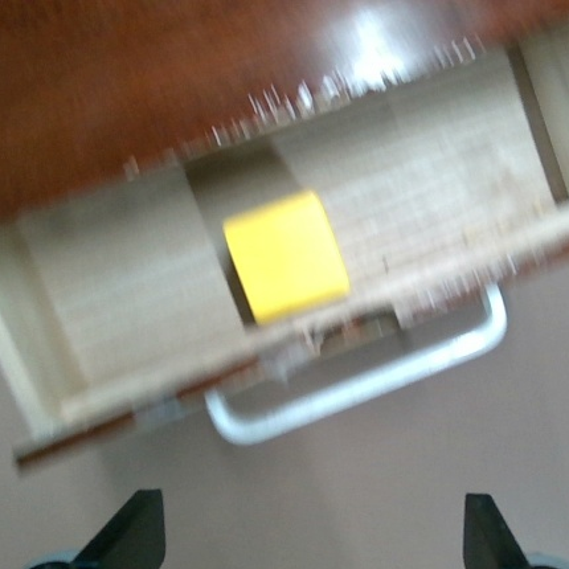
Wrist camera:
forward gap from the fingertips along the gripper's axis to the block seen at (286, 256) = 10 cm.
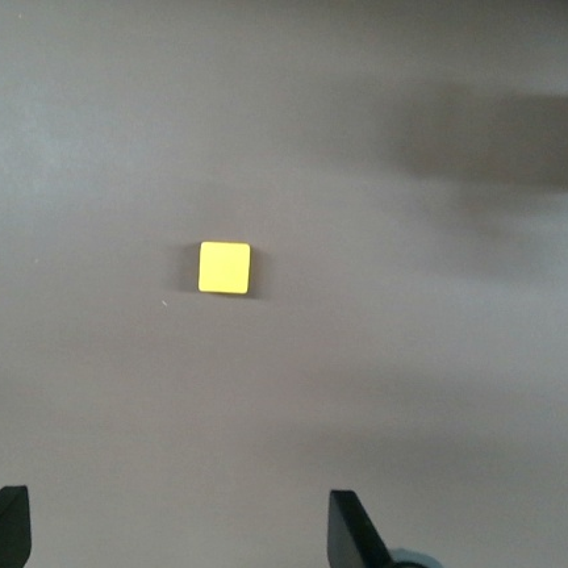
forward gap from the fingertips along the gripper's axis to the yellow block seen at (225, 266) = 37 cm.
